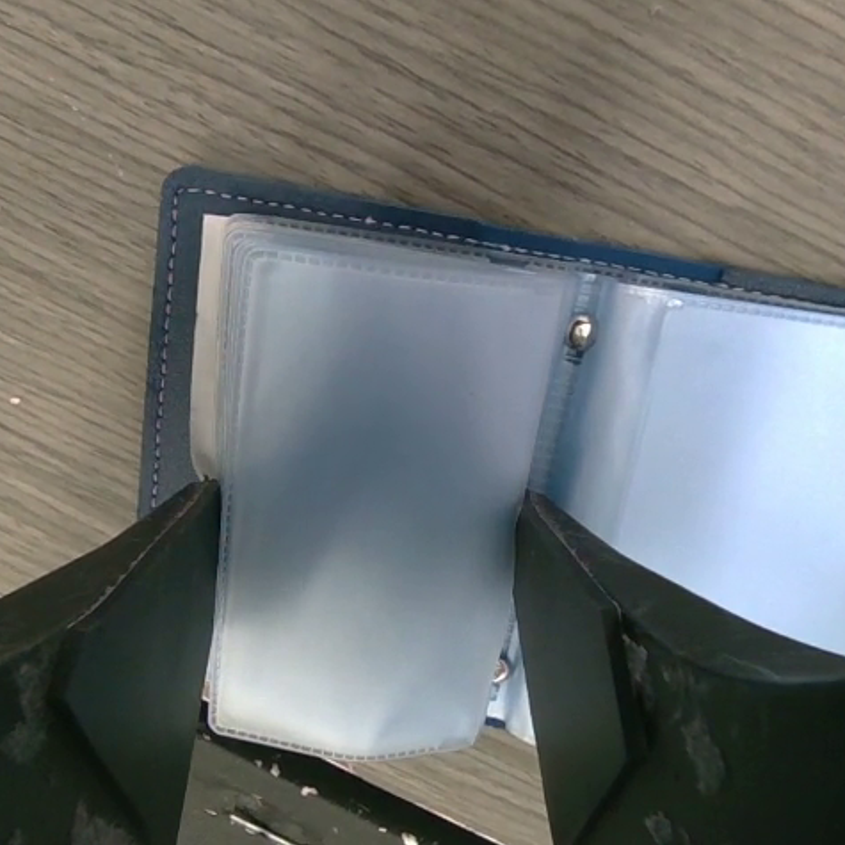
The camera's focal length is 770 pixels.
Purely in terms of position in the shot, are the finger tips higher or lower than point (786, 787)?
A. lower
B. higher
B. higher
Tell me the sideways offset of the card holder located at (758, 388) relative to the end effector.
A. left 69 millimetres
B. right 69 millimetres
B. right 69 millimetres
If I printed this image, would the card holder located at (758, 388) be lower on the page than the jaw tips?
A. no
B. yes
A. no
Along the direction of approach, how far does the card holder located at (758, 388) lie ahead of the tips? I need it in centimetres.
0.7 centimetres.
